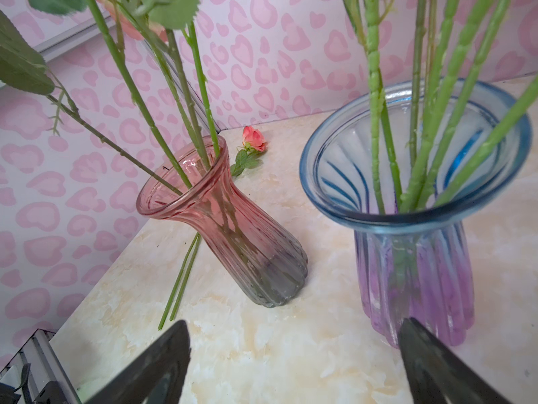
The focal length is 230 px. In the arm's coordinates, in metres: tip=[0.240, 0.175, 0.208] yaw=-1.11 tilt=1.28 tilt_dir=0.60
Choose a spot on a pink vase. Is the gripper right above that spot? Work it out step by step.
Pink vase: pixel (217, 216)
Spot straight below the gripper: (377, 394)
Error right in the image ~ -0.091 m
Error up in the image ~ 0.114 m
Image right, in the arm's axes = (cos(yaw), sin(yaw)) = (cos(-1.11), sin(-1.11)) = (0.445, -0.896)
Image up, in the arm's axes = (-sin(yaw), cos(yaw)) = (0.896, 0.445)
Move = error right * image right + error up * image up = -0.091 * (0.445, -0.896) + 0.114 * (0.896, 0.445) = (0.062, 0.132) m
New position = tip + move = (0.240, 0.175) + (0.062, 0.132) = (0.302, 0.307) m
Length of the move = sqrt(0.062**2 + 0.132**2) = 0.146 m
Lined up (within 0.02 m)? 0.146 >= 0.02, so no
